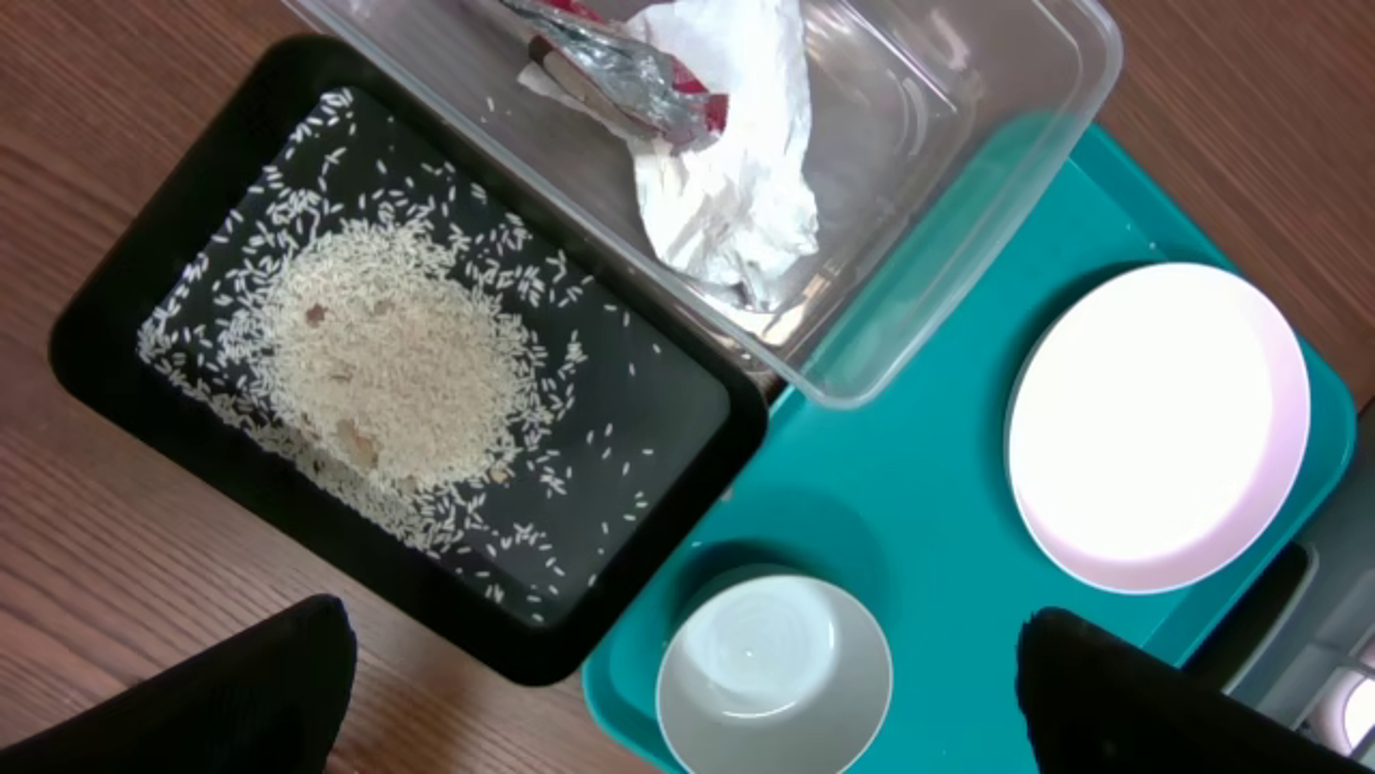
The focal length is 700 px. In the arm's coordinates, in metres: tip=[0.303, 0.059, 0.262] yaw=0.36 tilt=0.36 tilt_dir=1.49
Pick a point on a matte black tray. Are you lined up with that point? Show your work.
Matte black tray: pixel (647, 400)
Where the gripper would land: (604, 387)
Error right in the picture ≈ 0.022 m
Error up in the picture ≈ -0.007 m
Picture right, in the arm's axes = (cos(yaw), sin(yaw)) = (cos(0.36), sin(0.36)) = (0.936, 0.352)
Picture up, in the arm's axes = (-sin(yaw), cos(yaw)) = (-0.352, 0.936)
Move = error right × picture right + error up × picture up = 0.022 × (0.936, 0.352) + (-0.007) × (-0.352, 0.936) = (0.023, 0.001) m
Target = tip + move = (0.303, 0.059) + (0.023, 0.001) = (0.326, 0.060) m
Length of the move = √(0.023² + 0.001²) = 0.023 m
Lined up (within 0.02 m)? 0.023 ≥ 0.02, so no
